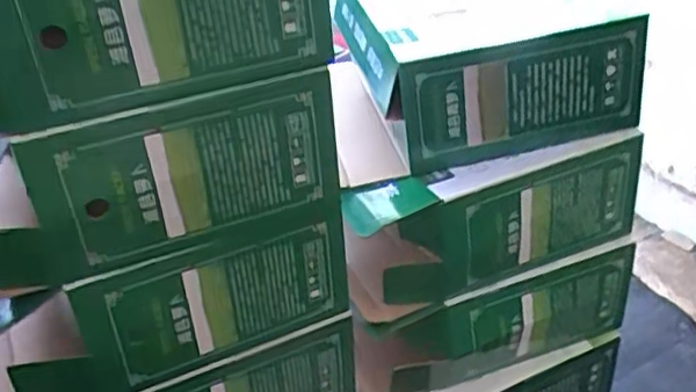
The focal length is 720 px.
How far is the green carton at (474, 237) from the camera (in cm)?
82.5
